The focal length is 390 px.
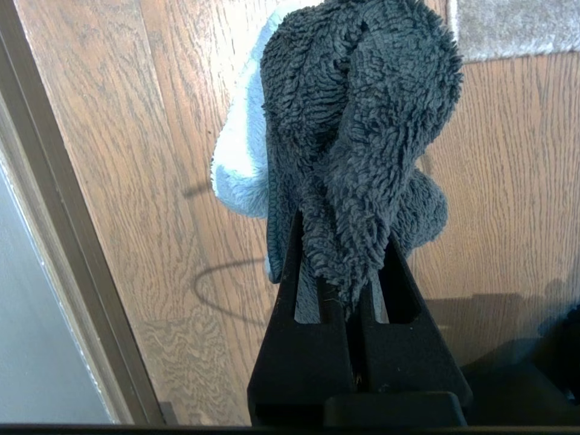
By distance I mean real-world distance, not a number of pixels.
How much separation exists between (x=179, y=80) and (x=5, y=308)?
264 millimetres

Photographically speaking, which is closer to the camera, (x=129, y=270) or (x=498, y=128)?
(x=498, y=128)

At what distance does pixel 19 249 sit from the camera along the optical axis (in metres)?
0.379

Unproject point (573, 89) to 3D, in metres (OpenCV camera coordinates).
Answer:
(0.282, -0.127, 0.383)

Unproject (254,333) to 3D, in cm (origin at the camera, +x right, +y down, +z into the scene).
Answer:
(-4.8, 15.4, 52.4)

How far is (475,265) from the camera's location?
0.467 metres

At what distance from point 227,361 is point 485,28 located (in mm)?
496

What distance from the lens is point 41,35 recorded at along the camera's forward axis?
388mm

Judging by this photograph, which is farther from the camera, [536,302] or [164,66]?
[536,302]

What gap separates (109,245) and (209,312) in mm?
147

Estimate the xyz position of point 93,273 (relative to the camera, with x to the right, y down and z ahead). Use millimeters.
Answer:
(-228, 65, 465)

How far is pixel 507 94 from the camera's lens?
0.388 m

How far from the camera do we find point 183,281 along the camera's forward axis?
0.495 metres

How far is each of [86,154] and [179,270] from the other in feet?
0.547

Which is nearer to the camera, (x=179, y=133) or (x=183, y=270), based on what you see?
(x=179, y=133)

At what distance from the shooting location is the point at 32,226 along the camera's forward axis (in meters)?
0.394

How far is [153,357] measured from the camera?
55.0 centimetres

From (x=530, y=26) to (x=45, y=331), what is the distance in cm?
55.4

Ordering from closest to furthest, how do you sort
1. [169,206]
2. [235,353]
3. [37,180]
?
1. [37,180]
2. [169,206]
3. [235,353]

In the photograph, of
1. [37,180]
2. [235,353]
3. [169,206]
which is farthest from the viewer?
[235,353]

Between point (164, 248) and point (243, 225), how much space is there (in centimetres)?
10.2

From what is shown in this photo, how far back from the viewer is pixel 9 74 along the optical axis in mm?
370

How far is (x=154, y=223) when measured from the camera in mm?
464
